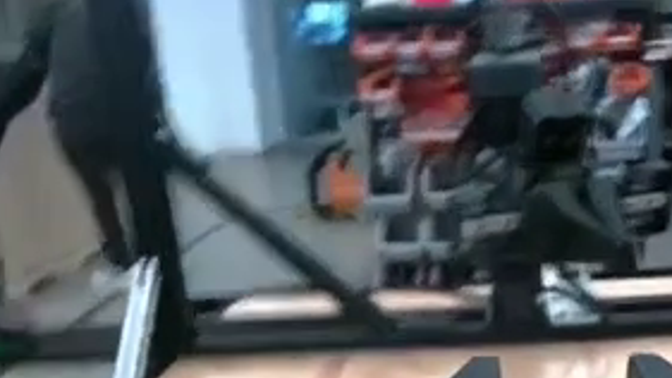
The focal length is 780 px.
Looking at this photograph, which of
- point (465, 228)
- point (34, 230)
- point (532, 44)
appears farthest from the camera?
point (34, 230)

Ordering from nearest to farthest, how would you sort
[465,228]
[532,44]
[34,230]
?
[465,228]
[532,44]
[34,230]

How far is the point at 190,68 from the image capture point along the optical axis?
500.3 cm

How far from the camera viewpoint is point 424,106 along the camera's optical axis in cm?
220.9

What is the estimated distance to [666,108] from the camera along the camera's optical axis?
7.736ft

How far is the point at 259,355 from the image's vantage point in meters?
0.803

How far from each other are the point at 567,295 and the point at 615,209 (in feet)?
0.863

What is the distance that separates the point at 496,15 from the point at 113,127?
1.205 ft

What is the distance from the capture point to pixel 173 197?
0.801 metres

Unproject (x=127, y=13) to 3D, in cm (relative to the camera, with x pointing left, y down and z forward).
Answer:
(17.8, -15.4, 75.4)

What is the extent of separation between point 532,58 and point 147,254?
0.425m

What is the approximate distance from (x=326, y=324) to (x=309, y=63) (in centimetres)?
411.5

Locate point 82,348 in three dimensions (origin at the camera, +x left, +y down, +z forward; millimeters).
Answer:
(252, 164, 841)

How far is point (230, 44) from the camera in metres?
4.940

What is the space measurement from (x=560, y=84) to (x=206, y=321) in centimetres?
46.2

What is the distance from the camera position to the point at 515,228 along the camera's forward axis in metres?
0.546

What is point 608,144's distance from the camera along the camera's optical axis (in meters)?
1.987

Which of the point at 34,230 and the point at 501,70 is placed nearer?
the point at 501,70

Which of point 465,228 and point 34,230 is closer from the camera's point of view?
point 465,228

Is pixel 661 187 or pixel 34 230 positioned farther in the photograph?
pixel 34 230

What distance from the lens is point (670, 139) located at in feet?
7.907

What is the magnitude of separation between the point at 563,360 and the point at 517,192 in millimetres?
229

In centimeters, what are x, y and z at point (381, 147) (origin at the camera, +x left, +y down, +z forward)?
(-14.0, -11.8, 227.5)
